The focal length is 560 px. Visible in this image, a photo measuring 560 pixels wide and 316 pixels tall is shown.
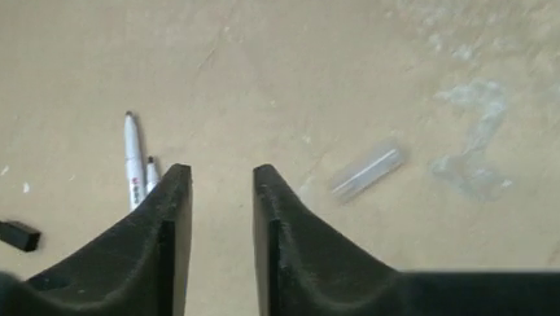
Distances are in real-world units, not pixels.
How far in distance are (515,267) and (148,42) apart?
0.769 feet

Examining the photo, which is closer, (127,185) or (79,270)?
(79,270)

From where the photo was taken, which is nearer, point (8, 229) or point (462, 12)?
point (462, 12)

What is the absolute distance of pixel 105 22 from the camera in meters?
0.345

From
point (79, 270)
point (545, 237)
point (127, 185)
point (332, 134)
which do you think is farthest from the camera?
point (127, 185)

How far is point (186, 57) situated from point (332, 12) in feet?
0.295

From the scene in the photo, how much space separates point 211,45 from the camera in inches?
12.74

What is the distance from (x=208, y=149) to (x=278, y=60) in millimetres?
65

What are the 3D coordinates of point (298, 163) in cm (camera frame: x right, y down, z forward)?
(0.9, 0.3, 30.8)

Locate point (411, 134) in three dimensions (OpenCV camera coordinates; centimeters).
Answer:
(6.6, -1.3, 29.2)

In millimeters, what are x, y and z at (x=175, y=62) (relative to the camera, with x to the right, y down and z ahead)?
(-63, -57, 330)

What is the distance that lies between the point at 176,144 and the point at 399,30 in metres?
0.141

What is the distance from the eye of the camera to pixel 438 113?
28.8cm

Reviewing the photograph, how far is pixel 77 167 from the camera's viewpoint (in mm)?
348

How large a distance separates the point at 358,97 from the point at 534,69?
8.4cm

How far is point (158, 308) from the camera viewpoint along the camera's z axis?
7.6 centimetres

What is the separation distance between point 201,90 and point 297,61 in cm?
5.9

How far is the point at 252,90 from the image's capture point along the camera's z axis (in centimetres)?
31.6

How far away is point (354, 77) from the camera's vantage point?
300mm

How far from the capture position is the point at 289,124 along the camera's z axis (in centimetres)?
31.0

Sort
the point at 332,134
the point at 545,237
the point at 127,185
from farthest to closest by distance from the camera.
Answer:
the point at 127,185 → the point at 332,134 → the point at 545,237

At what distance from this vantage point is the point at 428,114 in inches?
11.40

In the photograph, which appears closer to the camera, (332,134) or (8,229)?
(332,134)
